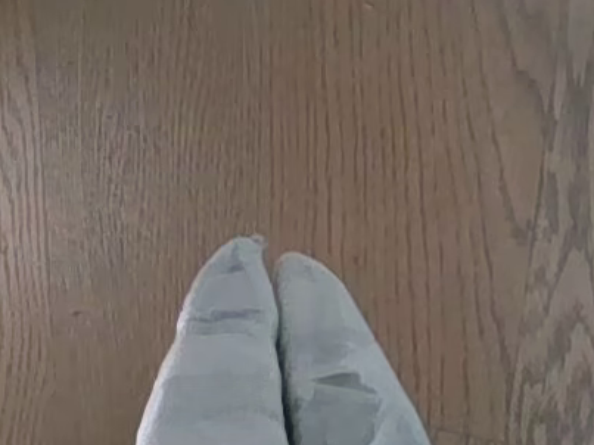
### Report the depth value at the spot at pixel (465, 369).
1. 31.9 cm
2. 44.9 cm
2

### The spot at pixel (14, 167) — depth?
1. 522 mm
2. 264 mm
1

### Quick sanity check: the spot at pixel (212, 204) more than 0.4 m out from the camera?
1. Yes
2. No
1

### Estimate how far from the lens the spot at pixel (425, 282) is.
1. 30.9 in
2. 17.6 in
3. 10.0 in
2

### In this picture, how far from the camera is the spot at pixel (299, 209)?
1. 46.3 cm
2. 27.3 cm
1

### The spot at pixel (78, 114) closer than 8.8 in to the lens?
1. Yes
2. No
2

